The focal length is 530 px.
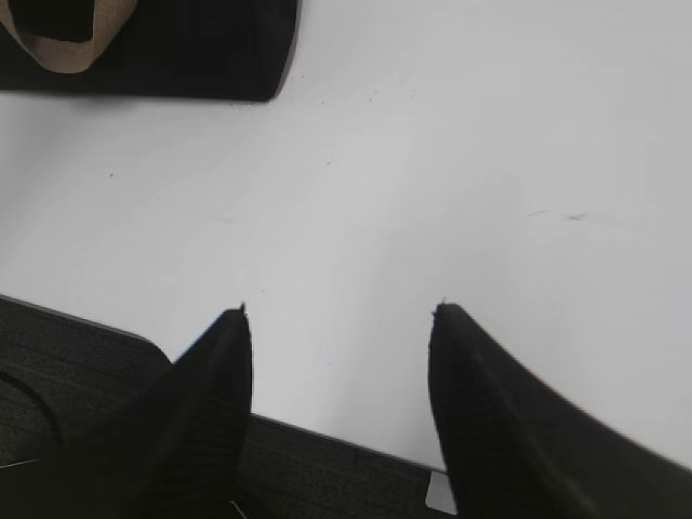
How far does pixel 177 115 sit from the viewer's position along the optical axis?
0.398 m

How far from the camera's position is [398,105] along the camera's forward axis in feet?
1.323

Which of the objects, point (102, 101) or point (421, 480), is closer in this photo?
point (102, 101)

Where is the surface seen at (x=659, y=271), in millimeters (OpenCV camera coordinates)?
(201, 21, 346)

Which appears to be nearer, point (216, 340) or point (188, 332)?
point (216, 340)

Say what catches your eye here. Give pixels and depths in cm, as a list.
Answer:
- dark mat (65, 358): 111.3 cm

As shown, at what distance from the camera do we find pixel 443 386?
0.355 ft

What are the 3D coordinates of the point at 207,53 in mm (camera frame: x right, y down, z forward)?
(-97, -128, 368)

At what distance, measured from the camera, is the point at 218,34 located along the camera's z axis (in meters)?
0.355

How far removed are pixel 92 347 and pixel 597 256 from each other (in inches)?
41.88

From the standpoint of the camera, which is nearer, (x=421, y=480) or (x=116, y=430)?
(x=116, y=430)

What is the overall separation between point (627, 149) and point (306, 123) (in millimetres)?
234

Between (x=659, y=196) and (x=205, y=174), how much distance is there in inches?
12.44

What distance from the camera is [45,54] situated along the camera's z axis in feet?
1.163

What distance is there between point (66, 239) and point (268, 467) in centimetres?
78.9

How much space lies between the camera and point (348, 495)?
0.992 meters

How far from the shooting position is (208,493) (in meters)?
0.086

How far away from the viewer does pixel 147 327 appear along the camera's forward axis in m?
0.327
